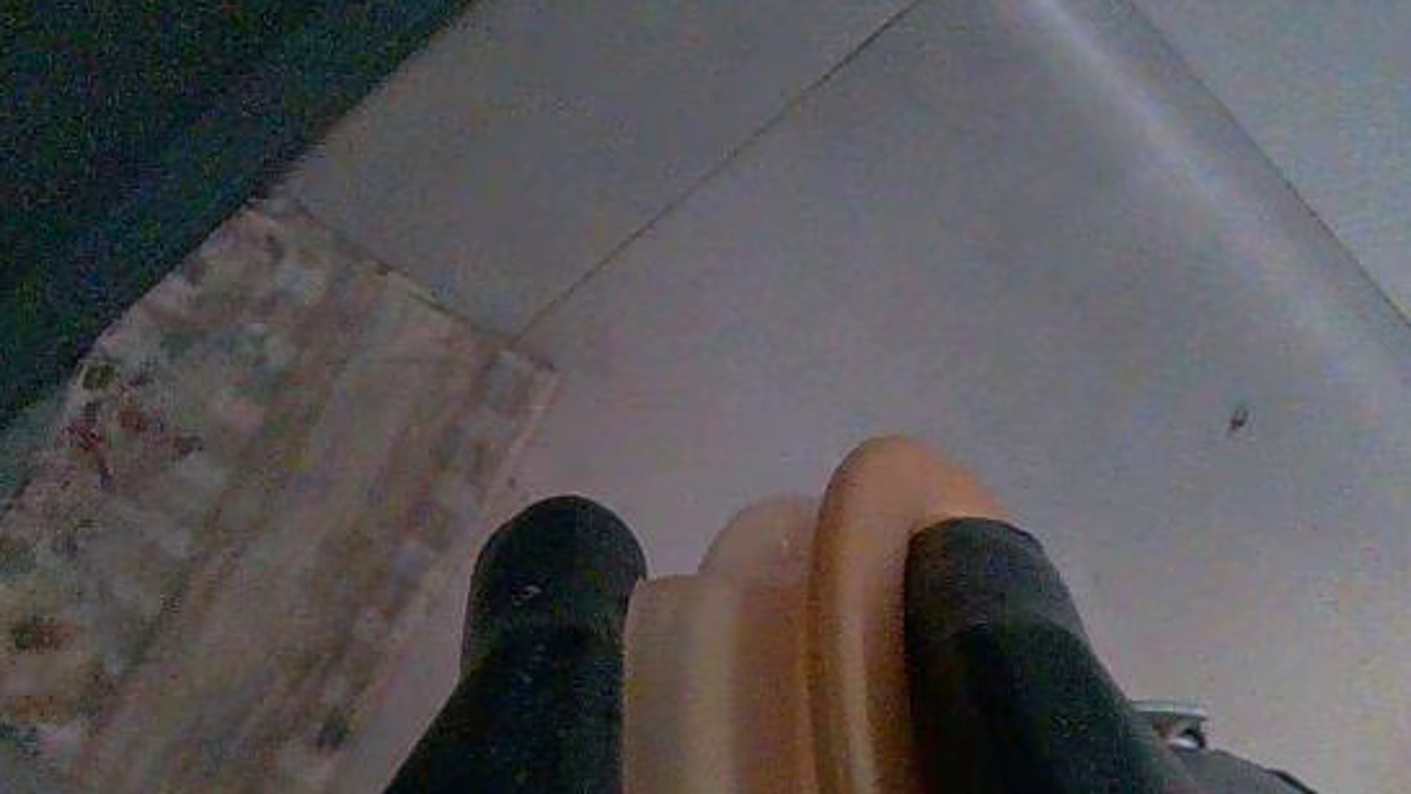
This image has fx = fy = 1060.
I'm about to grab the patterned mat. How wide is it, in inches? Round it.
My estimate is 11 inches.
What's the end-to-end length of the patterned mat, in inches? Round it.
My estimate is 17 inches.
